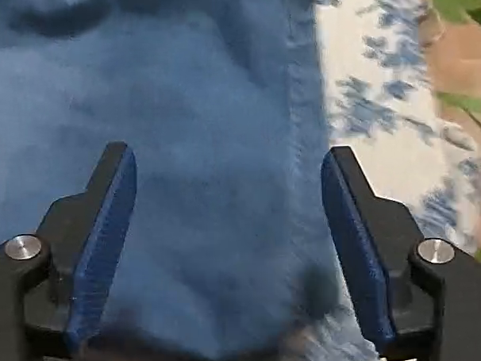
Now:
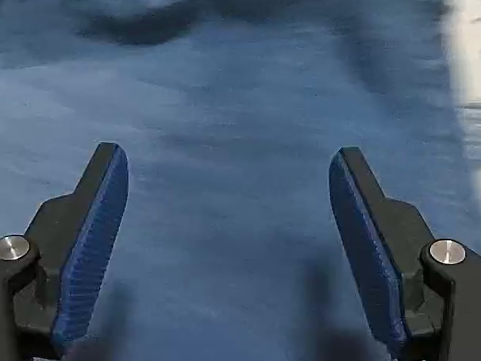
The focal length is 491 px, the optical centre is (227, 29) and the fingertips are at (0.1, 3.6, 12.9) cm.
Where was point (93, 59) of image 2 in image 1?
[20, 47]
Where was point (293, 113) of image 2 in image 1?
[179, 85]
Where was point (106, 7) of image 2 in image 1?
[32, 4]
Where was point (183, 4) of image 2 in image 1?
[94, 1]
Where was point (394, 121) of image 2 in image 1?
[262, 91]
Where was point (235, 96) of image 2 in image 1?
[133, 72]
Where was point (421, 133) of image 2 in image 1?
[286, 101]
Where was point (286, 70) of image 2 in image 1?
[175, 51]
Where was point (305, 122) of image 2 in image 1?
[188, 91]
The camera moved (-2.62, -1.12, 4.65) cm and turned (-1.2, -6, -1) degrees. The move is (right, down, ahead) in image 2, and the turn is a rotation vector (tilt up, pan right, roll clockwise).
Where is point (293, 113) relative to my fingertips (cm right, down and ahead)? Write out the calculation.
In image 1: (179, 85)
Lens distortion: small
Corrected for the turn = (179, 85) rotated by (1.2, 6, 1) degrees = (230, 74)
Disparity in x = 230 - 293 = -63 px
Pixels from centre = 230 - 227 = 3 px
Depth = (focal length * move right - pixels from centre * move ahead) / disparity = (491 * (-2.62) - 3 * 4.65) / (-63) = (-1286.42 - 13.95) / (-63) = -1300.37 / (-63) = 20.6 cm
Right of the camera = (x - centre x) * depth / focal length = (293 - 227) * 20.6 / 491 = 2.8 cm
Down from the camera = (y - centre y) * depth / focal length = (113 - 29) * 20.6 / 491 = 3.5 cm
From the fingertips = (right, down, depth) - fingertips = (2.8, 3.5, 20.6) - (0.1, 3.6, 12.9) = (2.7, -0.1, 7.7) cm
Between the fingers? no
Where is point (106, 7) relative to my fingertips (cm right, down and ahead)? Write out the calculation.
In image 1: (32, 4)
Lens distortion: too large to triangulate
Estimated depth ~ 25.4 cm
Right of the camera ~ -6.4 cm
Down from the camera ~ -1.2 cm
From the fingertips = (right, down, depth) - fingertips = (-6.4, -1.2, 25.4) - (0.1, 3.6, 12.9) = (-6.5, -4.8, 12.5) cm
Between the fingers? no
